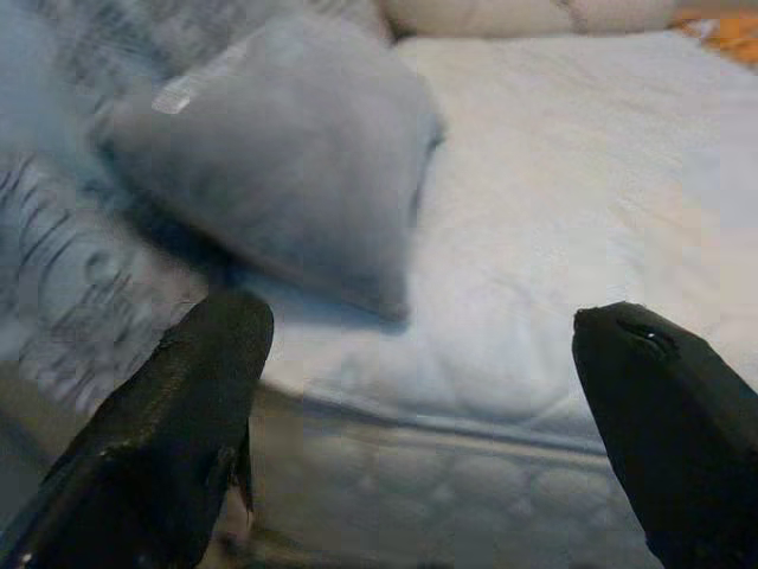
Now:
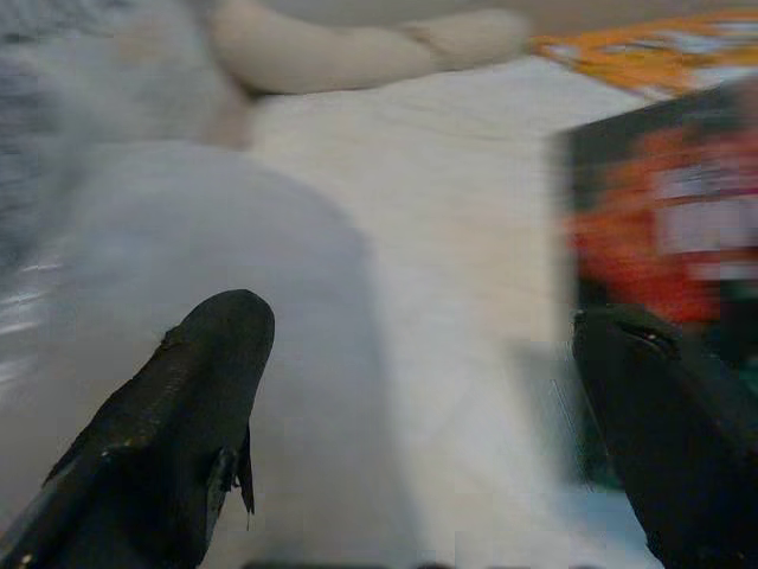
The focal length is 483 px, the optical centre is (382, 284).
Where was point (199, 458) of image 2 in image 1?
on the gripper
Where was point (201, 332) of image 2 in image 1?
on the gripper
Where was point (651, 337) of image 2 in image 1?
on the gripper
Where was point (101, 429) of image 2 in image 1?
on the gripper
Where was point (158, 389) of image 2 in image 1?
on the gripper
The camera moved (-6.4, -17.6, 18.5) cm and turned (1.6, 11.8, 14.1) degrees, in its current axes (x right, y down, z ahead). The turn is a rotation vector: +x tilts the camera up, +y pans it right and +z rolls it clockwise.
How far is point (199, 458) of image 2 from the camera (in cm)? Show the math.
Match in image 1: it moves with the camera, so can't triangulate
Depth by eye ~ 6.8 cm
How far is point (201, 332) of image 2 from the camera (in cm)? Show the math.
Match in image 1: it moves with the camera, so can't triangulate
Depth by eye ~ 7.9 cm
